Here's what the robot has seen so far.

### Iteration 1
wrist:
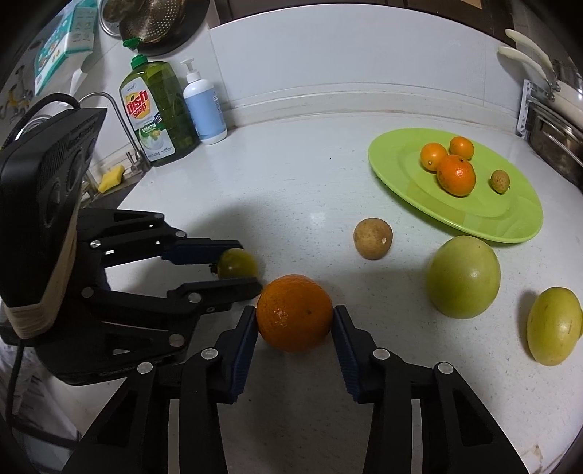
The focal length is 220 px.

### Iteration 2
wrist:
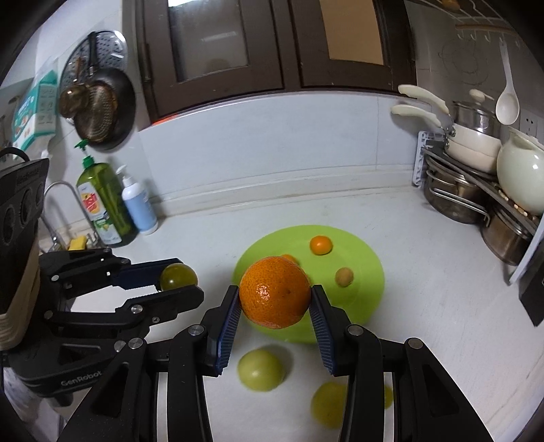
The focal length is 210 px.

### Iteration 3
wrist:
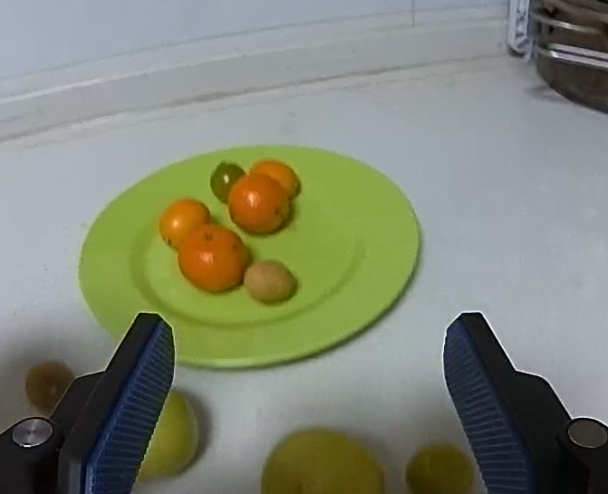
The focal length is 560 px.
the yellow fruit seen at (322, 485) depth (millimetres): 197
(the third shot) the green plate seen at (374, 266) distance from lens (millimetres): 335
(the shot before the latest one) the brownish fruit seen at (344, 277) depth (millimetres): 271
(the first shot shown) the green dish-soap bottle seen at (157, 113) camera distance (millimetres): 292
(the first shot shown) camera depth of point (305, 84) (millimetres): 357
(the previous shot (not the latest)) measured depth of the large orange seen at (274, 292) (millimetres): 100
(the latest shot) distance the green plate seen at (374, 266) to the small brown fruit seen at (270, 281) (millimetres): 64
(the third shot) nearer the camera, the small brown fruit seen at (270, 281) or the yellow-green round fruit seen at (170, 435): yellow-green round fruit
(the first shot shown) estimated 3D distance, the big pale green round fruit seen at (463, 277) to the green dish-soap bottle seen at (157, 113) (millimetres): 471
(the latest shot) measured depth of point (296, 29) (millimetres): 567
